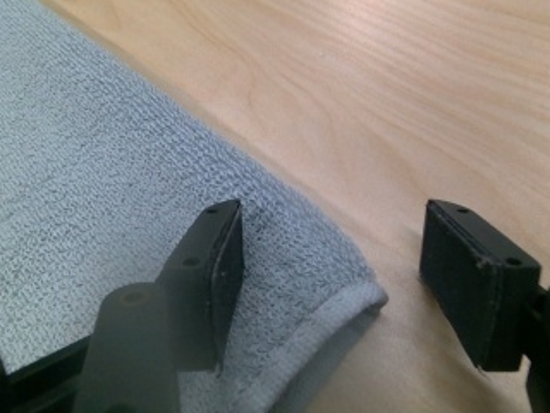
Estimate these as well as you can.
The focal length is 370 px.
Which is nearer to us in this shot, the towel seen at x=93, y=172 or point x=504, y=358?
point x=504, y=358
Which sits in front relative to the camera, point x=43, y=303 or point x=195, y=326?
point x=195, y=326
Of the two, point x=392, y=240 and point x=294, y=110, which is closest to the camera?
point x=392, y=240
